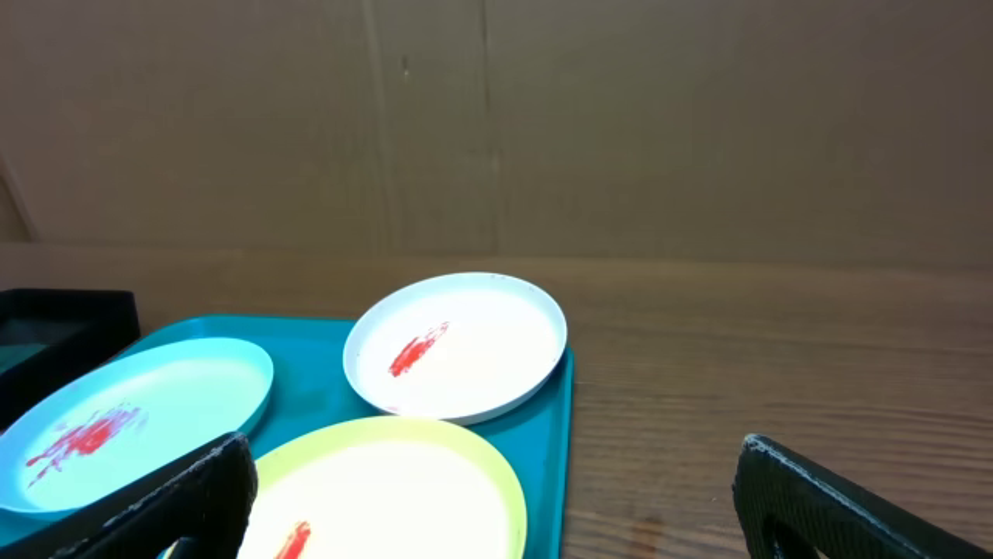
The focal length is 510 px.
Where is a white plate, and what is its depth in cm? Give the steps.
Position in the image: (456, 343)
Edges: (345, 348), (563, 348)
Size in the image = 563 - 345 = 218 px
True size: about 18.2 cm
Distance from the camera = focal length * true size / size in the image = 510 * 18.2 / 218 = 42.6 cm
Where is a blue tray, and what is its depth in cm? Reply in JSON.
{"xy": [315, 402], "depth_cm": 40.2}
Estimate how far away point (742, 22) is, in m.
0.500
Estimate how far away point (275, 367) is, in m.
0.453
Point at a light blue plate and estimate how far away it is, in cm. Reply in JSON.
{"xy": [180, 393], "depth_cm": 42.0}
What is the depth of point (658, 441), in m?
0.340
